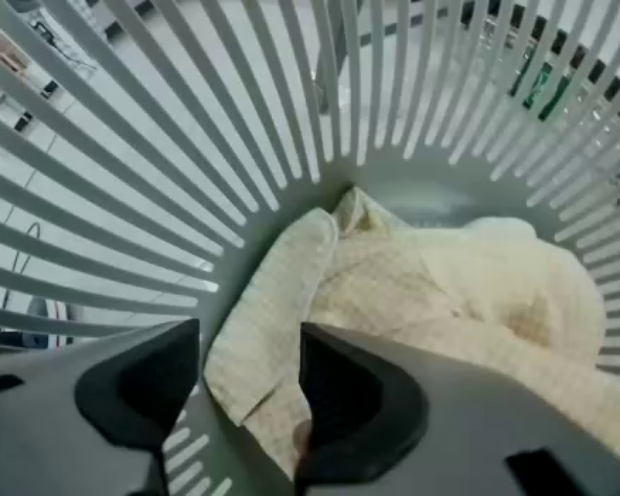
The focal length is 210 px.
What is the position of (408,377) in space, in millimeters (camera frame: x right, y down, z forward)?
(30, 37, 58)

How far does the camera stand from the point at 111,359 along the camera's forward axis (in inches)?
1.62

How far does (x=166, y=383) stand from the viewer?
2.43 inches

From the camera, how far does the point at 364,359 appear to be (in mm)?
68

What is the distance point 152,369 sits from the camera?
2.10 inches

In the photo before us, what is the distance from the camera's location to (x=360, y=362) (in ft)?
0.218

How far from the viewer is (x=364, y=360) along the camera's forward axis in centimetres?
6.7

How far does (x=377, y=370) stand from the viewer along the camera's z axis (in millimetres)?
62

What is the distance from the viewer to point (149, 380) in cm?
5.3

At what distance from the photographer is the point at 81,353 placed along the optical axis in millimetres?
37
